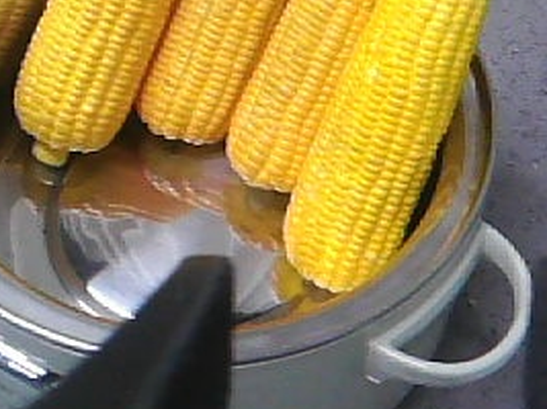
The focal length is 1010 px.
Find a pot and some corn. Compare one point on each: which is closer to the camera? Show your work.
Pot: pixel (326, 360), depth ≈ 34.3 cm
Corn: pixel (367, 166), depth ≈ 40.1 cm
Depths: 34.3 < 40.1
Answer: pot
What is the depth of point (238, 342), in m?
0.330
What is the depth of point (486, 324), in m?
0.500
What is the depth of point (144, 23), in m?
0.429
